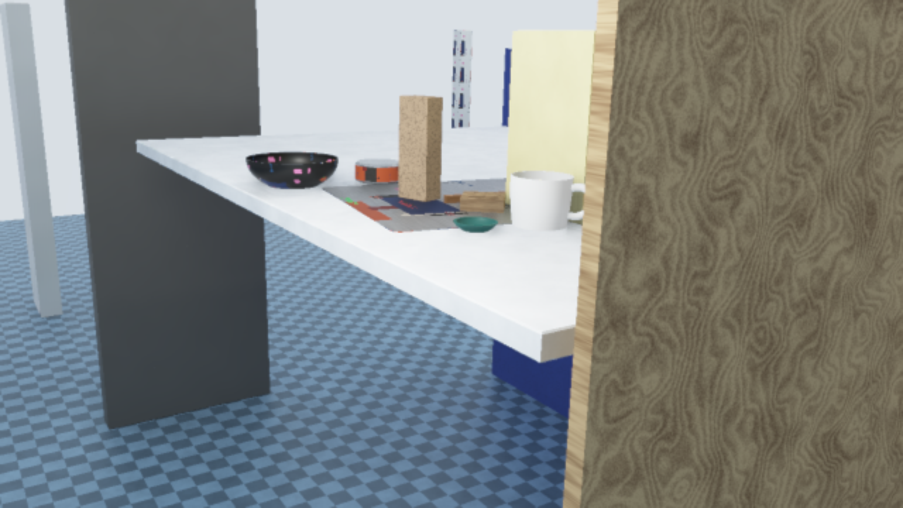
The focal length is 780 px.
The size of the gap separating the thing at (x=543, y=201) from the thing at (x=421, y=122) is 175 mm.
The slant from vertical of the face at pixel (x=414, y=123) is 0°.
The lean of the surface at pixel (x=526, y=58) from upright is 0°.
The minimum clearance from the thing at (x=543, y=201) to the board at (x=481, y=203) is 47 mm.
